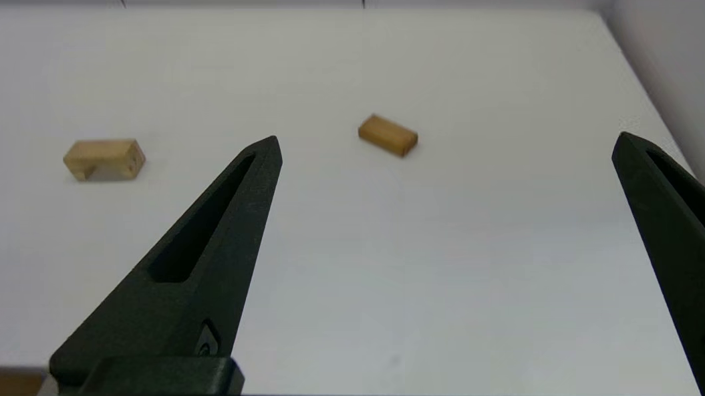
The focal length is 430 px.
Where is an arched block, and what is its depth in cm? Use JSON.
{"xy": [103, 158], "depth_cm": 41.0}
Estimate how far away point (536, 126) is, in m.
0.48
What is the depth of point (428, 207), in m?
0.40
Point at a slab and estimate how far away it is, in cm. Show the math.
Pixel: (387, 135)
Endpoints: (362, 122), (413, 147)
Size in pixels = √((413 − 362)² + (147 − 122)²) = 57 px
True size ≈ 6.1 cm
Distance from the camera = focal length × true size / size in pixels = 430 × 6.1 / 57 = 46.0 cm
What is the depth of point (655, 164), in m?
0.11
